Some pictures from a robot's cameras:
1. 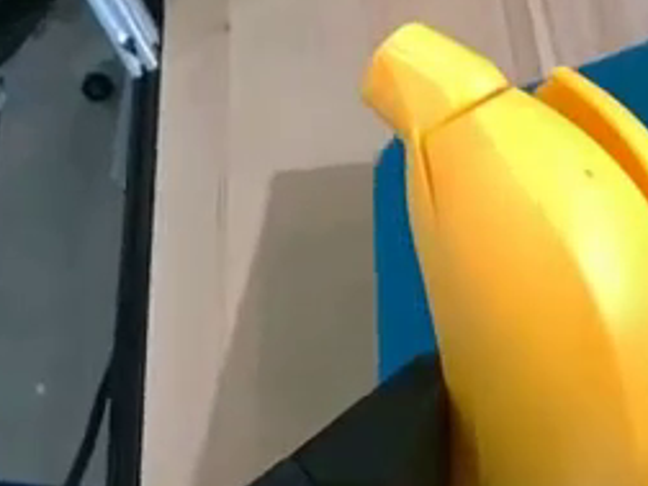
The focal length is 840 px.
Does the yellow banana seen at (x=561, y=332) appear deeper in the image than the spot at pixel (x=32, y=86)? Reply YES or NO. NO
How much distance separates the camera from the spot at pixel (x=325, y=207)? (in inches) about 15.7 inches
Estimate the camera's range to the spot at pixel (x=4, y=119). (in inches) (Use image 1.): about 92.4 inches
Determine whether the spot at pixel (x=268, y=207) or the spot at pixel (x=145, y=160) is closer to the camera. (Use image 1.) the spot at pixel (x=268, y=207)
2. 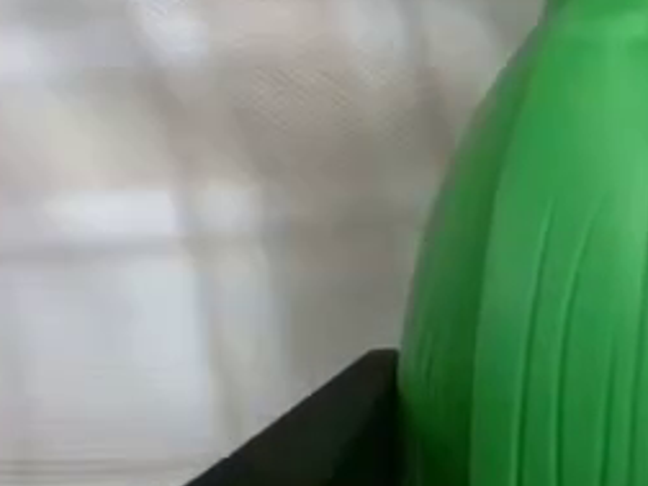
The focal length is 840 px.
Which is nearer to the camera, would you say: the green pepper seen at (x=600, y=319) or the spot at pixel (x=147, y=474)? the green pepper seen at (x=600, y=319)
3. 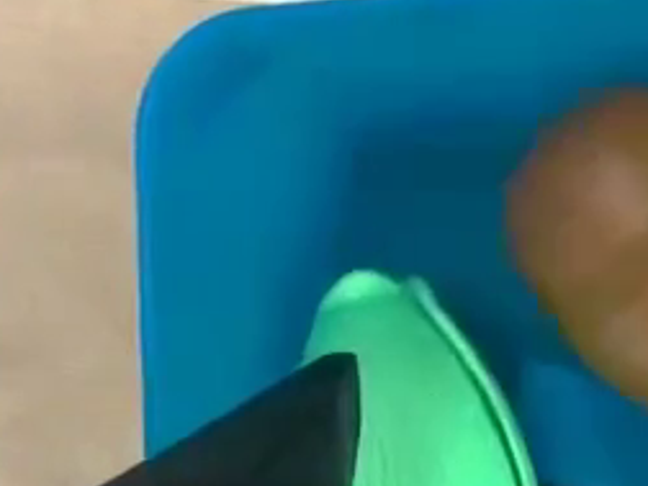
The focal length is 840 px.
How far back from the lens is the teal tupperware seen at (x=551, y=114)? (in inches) about 6.5 inches
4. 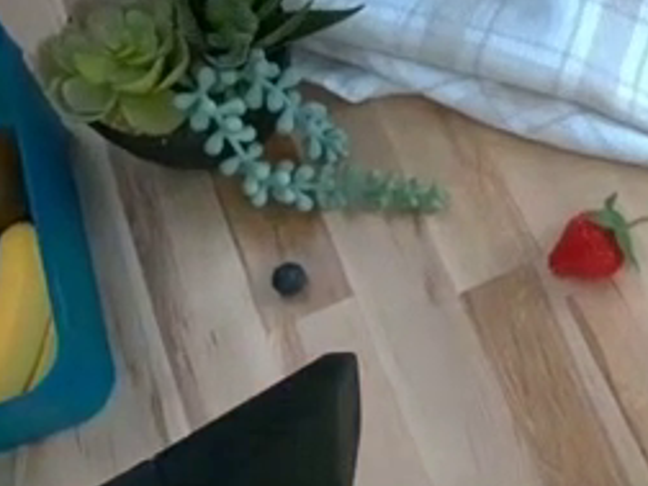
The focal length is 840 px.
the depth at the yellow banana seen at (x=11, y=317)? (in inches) about 15.3 inches
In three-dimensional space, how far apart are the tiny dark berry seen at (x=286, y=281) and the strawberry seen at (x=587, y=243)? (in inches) about 5.5 inches
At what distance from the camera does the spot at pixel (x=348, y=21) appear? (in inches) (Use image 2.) about 4.4 inches
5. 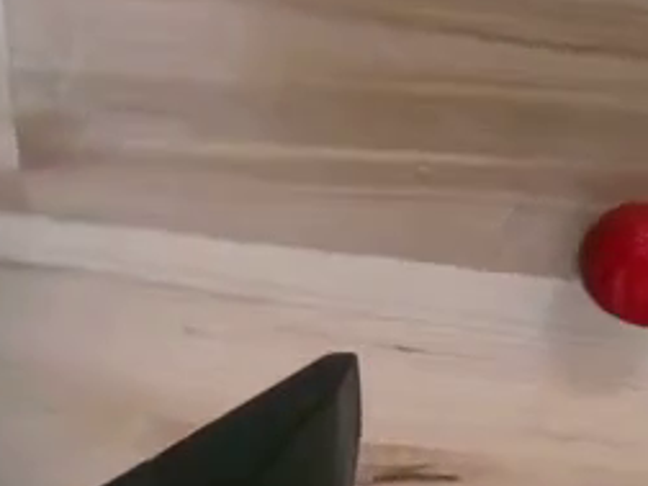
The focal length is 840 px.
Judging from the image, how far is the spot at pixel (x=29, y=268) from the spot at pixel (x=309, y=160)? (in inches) about 2.4 inches
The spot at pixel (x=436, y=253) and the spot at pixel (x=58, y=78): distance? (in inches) about 3.0 inches
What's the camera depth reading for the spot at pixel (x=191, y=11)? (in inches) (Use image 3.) about 8.9 inches
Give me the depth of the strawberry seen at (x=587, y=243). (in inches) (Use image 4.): about 14.1 inches
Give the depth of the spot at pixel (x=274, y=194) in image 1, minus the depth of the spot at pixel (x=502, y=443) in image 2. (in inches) 13.6 inches
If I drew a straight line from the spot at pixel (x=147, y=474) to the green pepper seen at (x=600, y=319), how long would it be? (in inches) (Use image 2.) about 3.8 inches
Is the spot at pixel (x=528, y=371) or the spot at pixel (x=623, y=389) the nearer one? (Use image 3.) the spot at pixel (x=623, y=389)
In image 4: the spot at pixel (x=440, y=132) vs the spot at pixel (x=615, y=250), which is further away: the spot at pixel (x=440, y=132)
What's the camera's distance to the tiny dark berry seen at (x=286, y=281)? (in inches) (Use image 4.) about 15.7 inches
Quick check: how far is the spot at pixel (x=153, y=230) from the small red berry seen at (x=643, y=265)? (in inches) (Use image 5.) about 3.7 inches
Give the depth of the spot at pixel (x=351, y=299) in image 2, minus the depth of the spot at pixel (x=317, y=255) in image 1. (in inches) -10.3 inches
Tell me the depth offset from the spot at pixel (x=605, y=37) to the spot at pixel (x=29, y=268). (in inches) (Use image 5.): about 1.6 inches
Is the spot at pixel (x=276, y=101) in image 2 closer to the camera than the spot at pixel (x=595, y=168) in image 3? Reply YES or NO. YES
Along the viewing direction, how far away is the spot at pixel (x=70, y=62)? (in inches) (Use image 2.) about 5.1 inches
